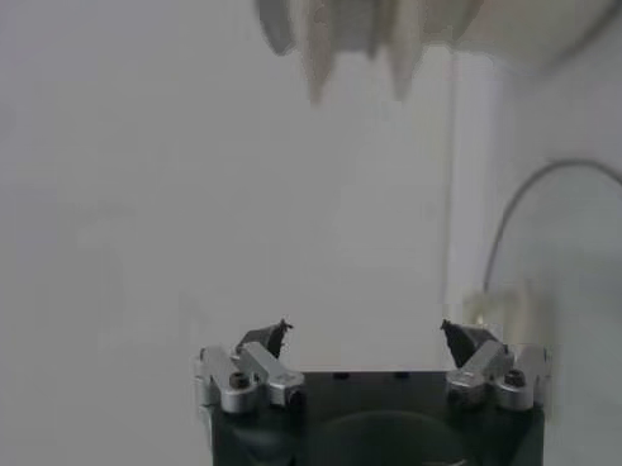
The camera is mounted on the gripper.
point (532, 307) camera depth = 0.339 m.
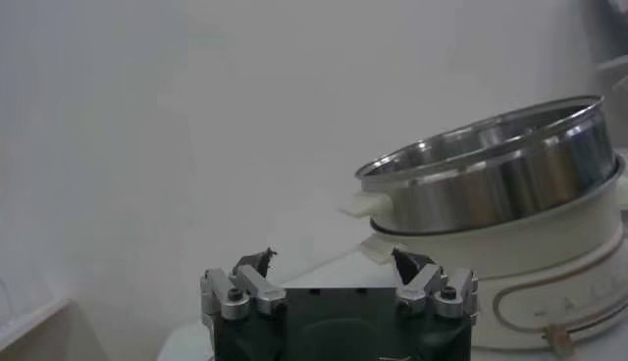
point (571, 57) camera depth = 0.891 m.
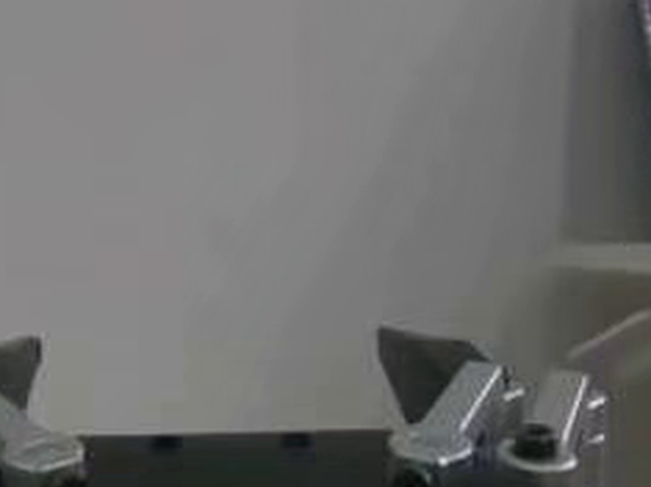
point (245, 87) camera depth = 0.598 m.
